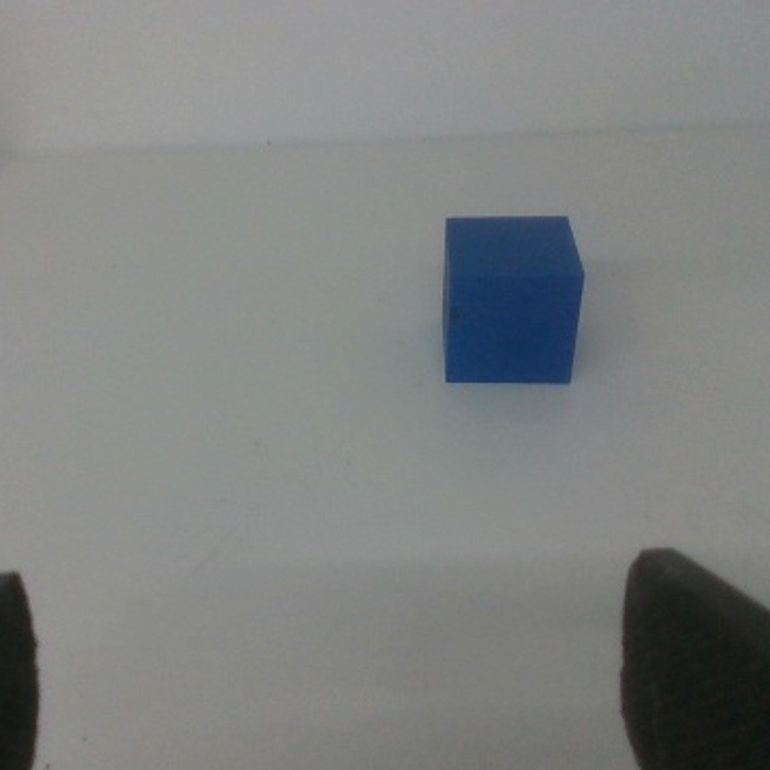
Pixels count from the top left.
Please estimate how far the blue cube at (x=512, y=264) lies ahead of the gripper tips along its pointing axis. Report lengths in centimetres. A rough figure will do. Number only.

25

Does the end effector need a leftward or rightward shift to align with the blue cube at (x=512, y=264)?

right

